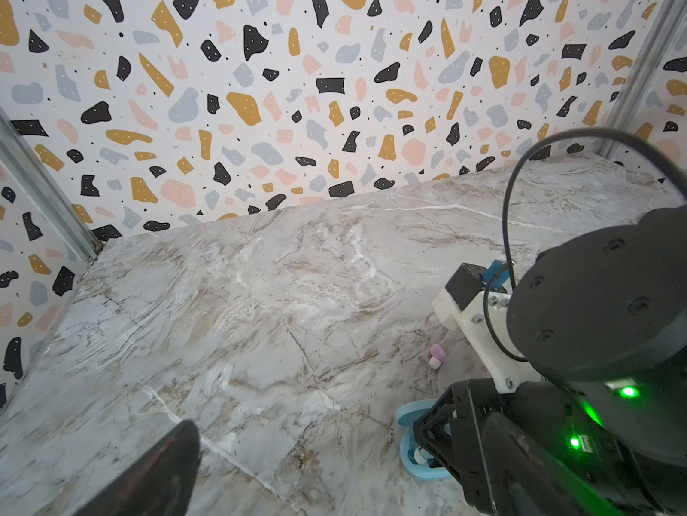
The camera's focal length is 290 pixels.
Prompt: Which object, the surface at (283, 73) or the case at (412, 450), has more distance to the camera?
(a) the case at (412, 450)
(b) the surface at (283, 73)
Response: (b) the surface at (283, 73)

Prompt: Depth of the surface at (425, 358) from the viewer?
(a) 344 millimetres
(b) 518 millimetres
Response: (a) 344 millimetres

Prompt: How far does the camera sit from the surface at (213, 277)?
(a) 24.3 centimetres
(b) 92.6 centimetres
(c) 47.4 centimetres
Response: (c) 47.4 centimetres

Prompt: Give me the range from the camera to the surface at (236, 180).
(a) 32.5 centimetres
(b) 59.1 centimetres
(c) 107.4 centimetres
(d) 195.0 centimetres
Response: (b) 59.1 centimetres

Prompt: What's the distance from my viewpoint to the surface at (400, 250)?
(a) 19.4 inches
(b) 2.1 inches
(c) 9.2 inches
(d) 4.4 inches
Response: (a) 19.4 inches

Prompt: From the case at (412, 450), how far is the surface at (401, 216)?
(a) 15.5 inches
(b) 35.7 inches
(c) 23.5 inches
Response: (a) 15.5 inches

